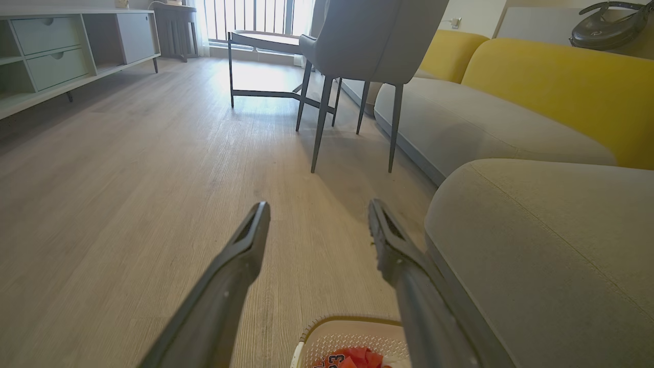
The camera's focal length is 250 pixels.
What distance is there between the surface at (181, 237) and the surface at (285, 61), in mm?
Approximately 3111 millimeters.

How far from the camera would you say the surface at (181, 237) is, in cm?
Approximately 72.8 centimeters.

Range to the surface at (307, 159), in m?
Approximately 1.232 meters.

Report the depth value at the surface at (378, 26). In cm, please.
Approximately 84.3 centimeters.

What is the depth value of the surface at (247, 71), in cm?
Approximately 271.3 centimeters.

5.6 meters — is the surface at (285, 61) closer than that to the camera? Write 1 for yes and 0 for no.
1

